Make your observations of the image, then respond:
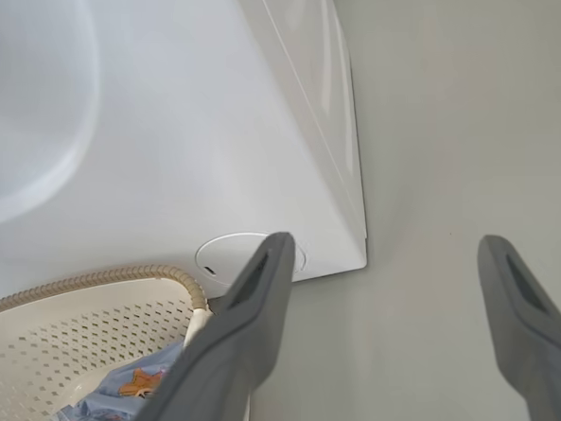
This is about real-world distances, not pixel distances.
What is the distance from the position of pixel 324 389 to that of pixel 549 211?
0.29 meters

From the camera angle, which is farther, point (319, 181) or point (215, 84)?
point (319, 181)

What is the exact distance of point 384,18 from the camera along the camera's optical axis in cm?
73.8

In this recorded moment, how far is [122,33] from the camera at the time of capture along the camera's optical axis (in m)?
0.27

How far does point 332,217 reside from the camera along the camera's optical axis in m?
0.41

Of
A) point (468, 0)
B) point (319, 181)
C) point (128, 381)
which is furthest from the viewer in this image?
point (468, 0)

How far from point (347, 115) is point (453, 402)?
0.32 meters

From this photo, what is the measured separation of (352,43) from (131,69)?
1.677 ft

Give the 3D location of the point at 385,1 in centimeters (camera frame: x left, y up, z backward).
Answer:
(-18.0, 36.5, -76.7)

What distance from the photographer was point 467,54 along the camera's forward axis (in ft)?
2.04

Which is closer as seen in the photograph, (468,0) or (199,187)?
(199,187)

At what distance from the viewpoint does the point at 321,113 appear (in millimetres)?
388

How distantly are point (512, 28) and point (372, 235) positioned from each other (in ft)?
1.30

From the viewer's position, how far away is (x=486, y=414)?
1.222 feet

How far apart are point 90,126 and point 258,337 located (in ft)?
0.98

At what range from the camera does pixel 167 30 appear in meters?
0.27

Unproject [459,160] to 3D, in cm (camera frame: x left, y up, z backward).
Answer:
(-21.3, 5.9, -52.8)

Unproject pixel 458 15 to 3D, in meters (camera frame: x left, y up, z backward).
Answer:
(-0.278, 0.309, -0.677)

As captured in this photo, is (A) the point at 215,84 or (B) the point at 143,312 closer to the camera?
(A) the point at 215,84

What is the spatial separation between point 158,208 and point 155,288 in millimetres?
90

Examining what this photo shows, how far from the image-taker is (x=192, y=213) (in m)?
0.41

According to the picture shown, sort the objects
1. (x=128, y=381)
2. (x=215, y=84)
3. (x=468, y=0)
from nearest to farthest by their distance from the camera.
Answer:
(x=215, y=84), (x=128, y=381), (x=468, y=0)

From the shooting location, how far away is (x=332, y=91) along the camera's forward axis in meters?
0.47
